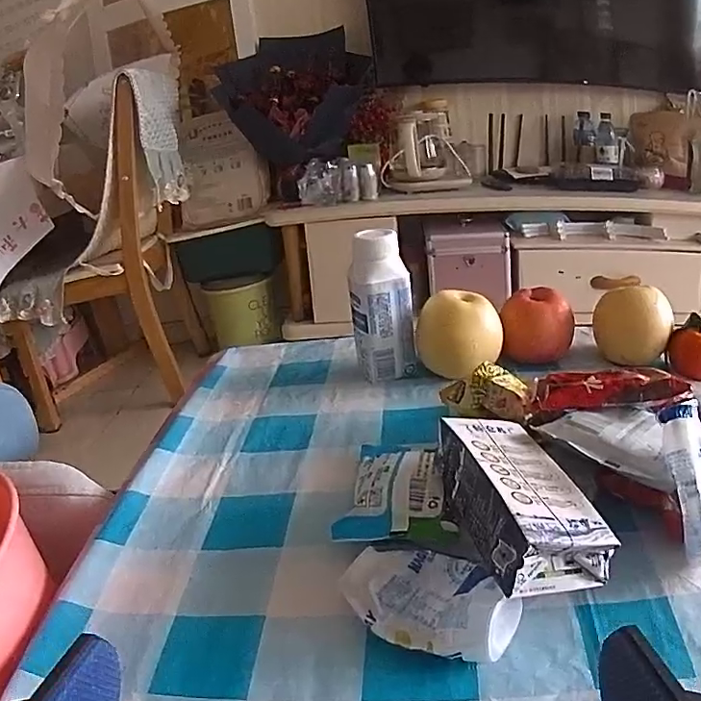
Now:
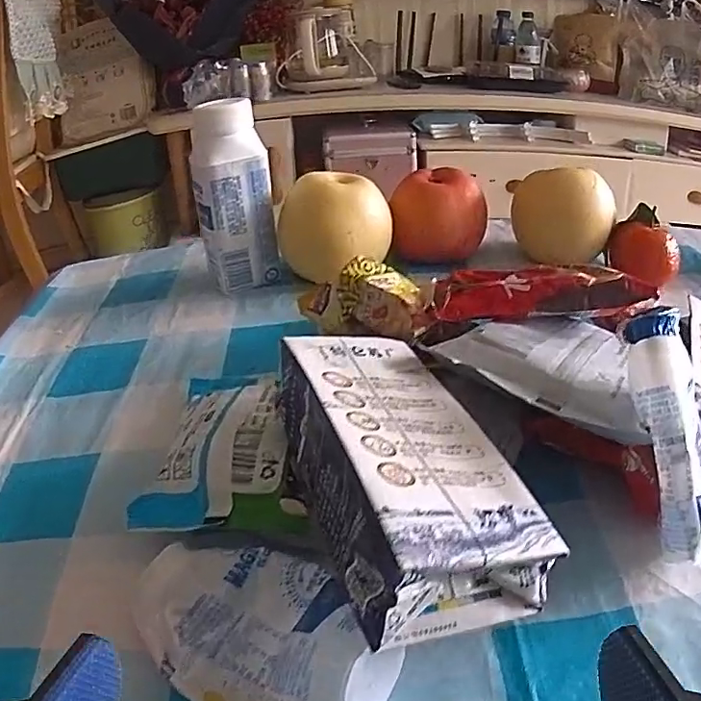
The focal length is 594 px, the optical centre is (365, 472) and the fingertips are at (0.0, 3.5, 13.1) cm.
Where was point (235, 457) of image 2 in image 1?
[410, 494]
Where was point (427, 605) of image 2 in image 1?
[539, 572]
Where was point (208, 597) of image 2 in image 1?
[397, 577]
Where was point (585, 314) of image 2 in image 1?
[642, 405]
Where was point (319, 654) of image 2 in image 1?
[473, 603]
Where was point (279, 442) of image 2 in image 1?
[438, 486]
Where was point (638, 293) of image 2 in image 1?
[678, 389]
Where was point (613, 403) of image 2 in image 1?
[655, 463]
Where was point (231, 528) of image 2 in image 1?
[406, 539]
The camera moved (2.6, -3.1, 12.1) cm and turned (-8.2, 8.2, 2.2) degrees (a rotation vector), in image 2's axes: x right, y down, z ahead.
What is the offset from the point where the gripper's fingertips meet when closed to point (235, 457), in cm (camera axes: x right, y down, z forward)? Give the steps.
Same point in image 1: (410, 494)
Lens distortion: small
Without the rotation = (410, 494) rotated by (8.2, -8.2, -2.2) degrees = (324, 409)
Parallax in x = 324 - 235 = 89 px
Pixels from centre = 324 - 365 = -41 px
Depth = (focal length * move right - pixels from centre * move ahead) / parallax = (594 * 2.6 - (-41) * 12.1) / 89 = (1544.4 - (-496.1)) / 89 = 2040.5 / 89 = 22.9 cm
Right of the camera = (x - centre x) * depth / focal length = (235 - 365) * 22.9 / 594 = -5.0 cm
Down from the camera = (y - centre y) * depth / focal length = (457 - 472) * 22.9 / 594 = -0.6 cm
Offset = (right, down, depth) - fingertips = (-5.0, -0.6, 22.9) - (0.0, 3.5, 13.1) = (-5.0, -4.1, 9.8) cm
Is that point where the fingertips would close? no
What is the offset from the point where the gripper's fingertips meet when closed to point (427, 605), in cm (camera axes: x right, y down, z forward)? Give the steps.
Same point in image 1: (539, 572)
Lens distortion: small
Without the rotation = (539, 572) rotated by (8.2, -8.2, -2.2) degrees = (450, 479)
Parallax in y = 479 - 605 = -126 px
Pixels from centre = 479 - 472 = 7 px
Depth = (focal length * move down - pixels from centre * move ahead) / parallax = (594 * (-3.1) - 7 * 12.1) / (-126) = (-1841.4 - 84.7) / (-126) = -1926.1 / (-126) = 15.3 cm
Right of the camera = (x - centre x) * depth / focal length = (427 - 365) * 15.3 / 594 = 1.6 cm
Down from the camera = (y - centre y) * depth / focal length = (605 - 472) * 15.3 / 594 = 3.4 cm
Offset = (right, down, depth) - fingertips = (1.6, 3.4, 15.3) - (0.0, 3.5, 13.1) = (1.6, -0.1, 2.2) cm
Is that point where the fingertips would close? no
